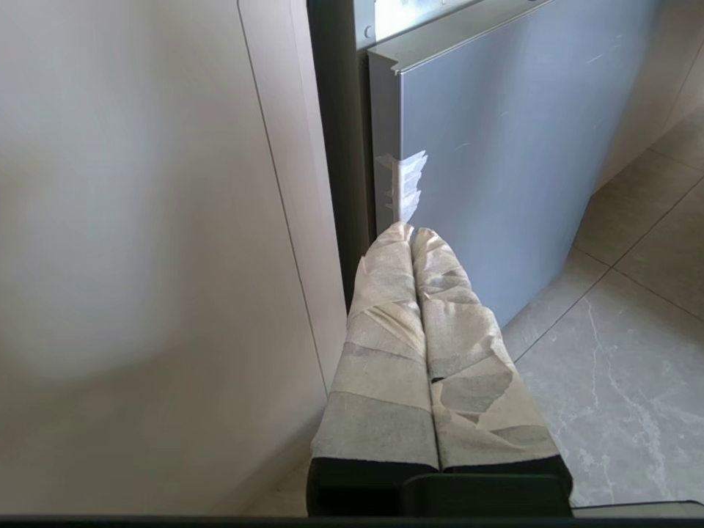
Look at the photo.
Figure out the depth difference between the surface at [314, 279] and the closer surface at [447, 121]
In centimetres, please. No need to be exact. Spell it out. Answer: thirteen centimetres
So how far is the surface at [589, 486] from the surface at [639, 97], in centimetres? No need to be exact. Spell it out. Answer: ninety-two centimetres
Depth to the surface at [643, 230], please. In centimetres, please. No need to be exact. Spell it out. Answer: one hundred thirty-two centimetres
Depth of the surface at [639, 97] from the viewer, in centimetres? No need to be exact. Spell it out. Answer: one hundred fifteen centimetres
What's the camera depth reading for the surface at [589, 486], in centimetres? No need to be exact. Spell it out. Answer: ninety centimetres
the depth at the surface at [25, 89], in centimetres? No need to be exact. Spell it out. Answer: thirty-one centimetres
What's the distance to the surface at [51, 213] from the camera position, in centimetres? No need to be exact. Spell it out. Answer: thirty-six centimetres
